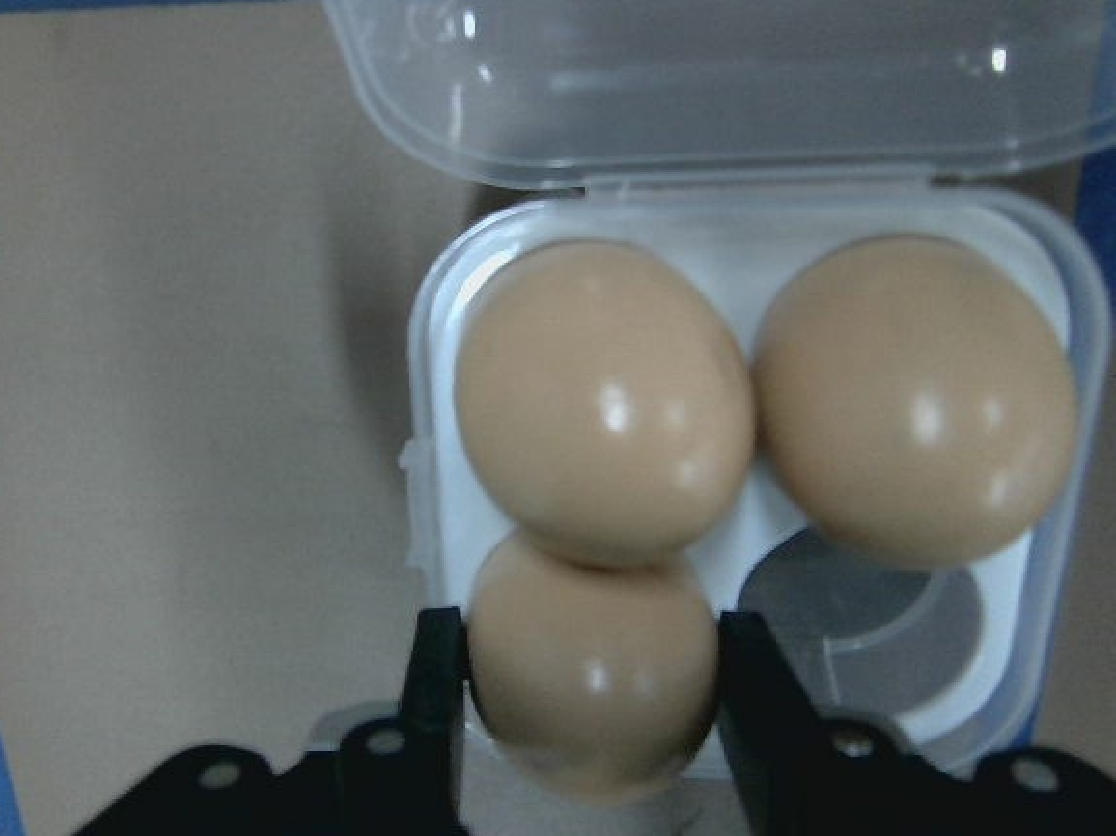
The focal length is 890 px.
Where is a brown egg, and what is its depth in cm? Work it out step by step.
Pixel: (916, 396)
Edges: (851, 247), (980, 557)
Apparent size = √((980 − 851)² + (557 − 247)²) = 336 px
Actual size ≈ 4.6 cm
Distance = focal length × actual size / apparent size = 890 × 4.6 / 336 = 12.2 cm
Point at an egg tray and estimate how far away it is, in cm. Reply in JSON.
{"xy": [937, 651], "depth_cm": 16.4}
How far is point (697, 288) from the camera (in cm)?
13.0
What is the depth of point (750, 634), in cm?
13.9
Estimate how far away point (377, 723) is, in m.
0.115
